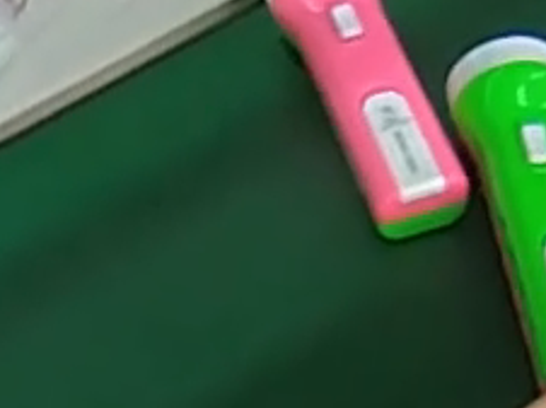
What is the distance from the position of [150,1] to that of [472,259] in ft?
0.806

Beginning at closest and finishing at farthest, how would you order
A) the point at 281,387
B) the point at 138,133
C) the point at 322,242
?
the point at 281,387 → the point at 322,242 → the point at 138,133

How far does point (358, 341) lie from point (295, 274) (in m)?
0.052

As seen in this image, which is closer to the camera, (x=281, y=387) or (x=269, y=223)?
(x=281, y=387)

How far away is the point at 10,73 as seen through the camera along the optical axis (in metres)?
0.700

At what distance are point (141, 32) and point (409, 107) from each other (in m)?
0.182

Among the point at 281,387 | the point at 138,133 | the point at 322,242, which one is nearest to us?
the point at 281,387

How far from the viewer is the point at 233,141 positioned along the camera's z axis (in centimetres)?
66.4

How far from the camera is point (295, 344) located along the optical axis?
0.571 metres

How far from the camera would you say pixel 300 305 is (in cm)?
59.0

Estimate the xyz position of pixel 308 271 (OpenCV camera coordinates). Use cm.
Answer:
(1.6, 3.0, 60.4)

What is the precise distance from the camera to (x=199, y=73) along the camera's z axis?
0.698 meters

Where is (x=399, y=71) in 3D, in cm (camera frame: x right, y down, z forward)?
(5.8, -6.0, 61.9)

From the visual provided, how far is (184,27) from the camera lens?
716mm

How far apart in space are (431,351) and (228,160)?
152 mm

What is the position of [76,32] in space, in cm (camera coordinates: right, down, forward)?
(-10.2, -8.9, 72.0)

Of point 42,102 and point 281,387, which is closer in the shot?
point 281,387

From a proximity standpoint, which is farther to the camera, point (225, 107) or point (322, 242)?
point (225, 107)

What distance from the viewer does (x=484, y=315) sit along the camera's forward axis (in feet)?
1.870

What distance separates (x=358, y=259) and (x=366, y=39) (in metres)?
0.104

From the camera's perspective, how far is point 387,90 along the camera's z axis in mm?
615

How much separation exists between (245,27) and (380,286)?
0.184m

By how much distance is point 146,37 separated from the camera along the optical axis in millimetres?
713
